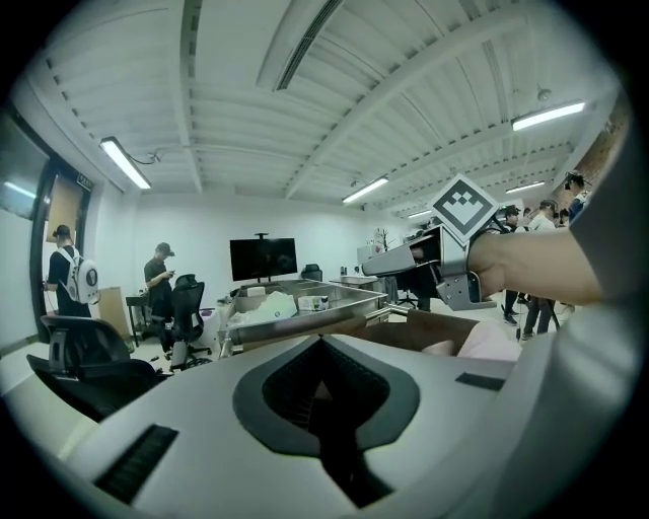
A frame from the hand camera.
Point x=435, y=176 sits 2.9 metres from the camera.
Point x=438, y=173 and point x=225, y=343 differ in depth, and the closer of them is point x=225, y=343.
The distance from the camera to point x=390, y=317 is 0.4 metres.
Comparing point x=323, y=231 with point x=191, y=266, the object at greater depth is point x=323, y=231.
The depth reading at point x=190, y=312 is 1.3 metres.
